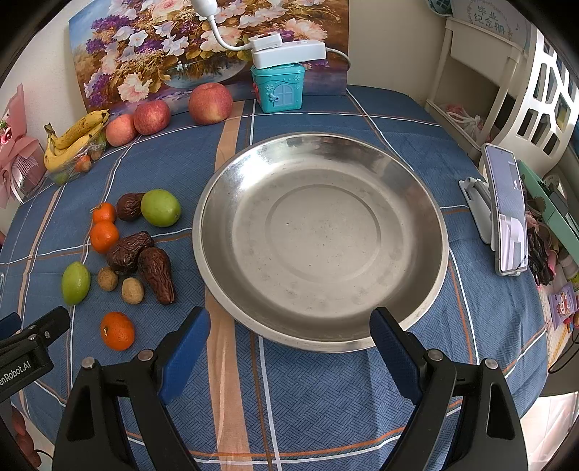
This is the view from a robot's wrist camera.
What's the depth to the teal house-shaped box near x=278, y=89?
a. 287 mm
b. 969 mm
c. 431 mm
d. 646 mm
a. 287 mm
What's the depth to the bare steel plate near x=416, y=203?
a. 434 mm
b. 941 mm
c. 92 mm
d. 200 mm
d. 200 mm
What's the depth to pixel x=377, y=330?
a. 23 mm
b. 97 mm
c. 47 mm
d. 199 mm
b. 97 mm
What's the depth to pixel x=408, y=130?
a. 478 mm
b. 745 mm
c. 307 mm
c. 307 mm
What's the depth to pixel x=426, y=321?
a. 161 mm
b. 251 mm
a. 161 mm
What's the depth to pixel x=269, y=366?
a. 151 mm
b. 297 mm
a. 151 mm
